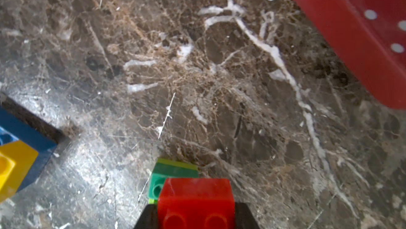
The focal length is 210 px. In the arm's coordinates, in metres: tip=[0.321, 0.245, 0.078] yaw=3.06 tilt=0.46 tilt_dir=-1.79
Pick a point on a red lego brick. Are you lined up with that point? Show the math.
Red lego brick: at (196, 226)
Where the gripper would land: (198, 214)
Gap right in the image ≈ -0.001 m
Gap up in the image ≈ 0.003 m
Image right, in the arm's axes = (cos(yaw), sin(yaw)) = (cos(3.06), sin(3.06)) = (-0.997, 0.082)
Image up, in the arm's axes = (-sin(yaw), cos(yaw)) = (-0.082, -0.997)
Move = gap right * image right + gap up * image up = -0.001 * (-0.997, 0.082) + 0.003 * (-0.082, -0.997) = (0.001, -0.003) m
Goal = tip + move = (0.321, 0.245) + (0.001, -0.003) = (0.322, 0.242) m
Distance to move = sqrt(0.001^2 + (-0.003)^2) = 0.003 m
Lined up (within 0.02 m)? 0.003 < 0.02, so yes
